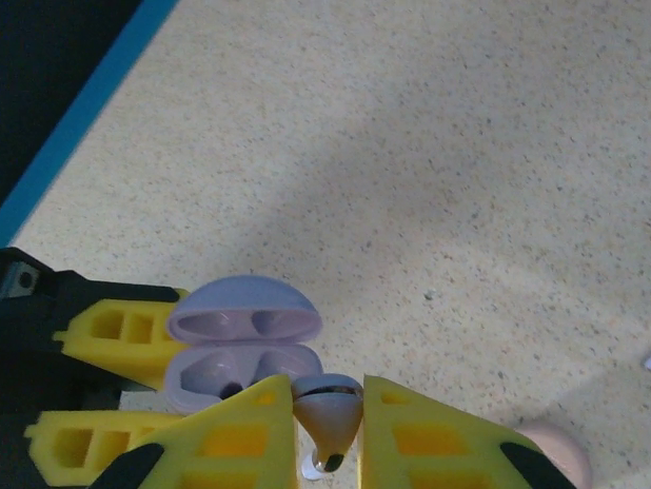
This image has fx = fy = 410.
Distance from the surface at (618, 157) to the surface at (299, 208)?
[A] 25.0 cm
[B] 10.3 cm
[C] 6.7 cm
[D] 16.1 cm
A
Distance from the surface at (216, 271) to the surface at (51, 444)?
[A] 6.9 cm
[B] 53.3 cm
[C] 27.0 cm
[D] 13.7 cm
C
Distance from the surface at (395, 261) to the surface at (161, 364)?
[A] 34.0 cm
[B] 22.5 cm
B
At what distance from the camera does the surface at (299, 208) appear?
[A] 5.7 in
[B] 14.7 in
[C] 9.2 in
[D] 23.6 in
B
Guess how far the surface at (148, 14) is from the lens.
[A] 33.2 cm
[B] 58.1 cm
B
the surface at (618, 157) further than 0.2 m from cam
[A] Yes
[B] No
A
